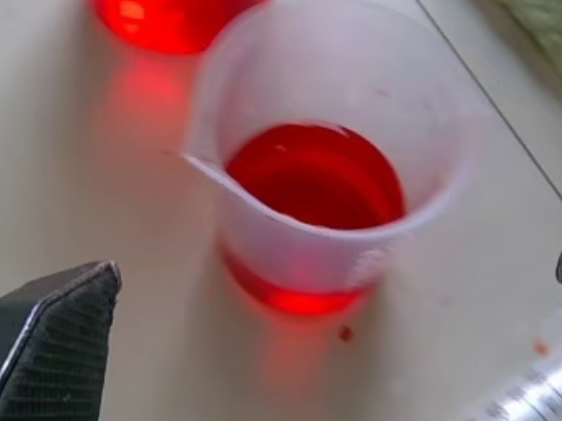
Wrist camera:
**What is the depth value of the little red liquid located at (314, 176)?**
About 23.9 centimeters.

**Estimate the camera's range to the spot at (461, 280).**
About 25.5 centimeters.

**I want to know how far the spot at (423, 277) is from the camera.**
About 25.5 centimeters.

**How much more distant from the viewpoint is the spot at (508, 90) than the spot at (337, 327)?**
About 5.3 centimeters.

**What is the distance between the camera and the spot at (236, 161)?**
About 23.6 centimeters.

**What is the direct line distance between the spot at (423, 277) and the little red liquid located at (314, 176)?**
About 6.0 centimeters.

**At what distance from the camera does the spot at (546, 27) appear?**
About 29.7 centimeters.

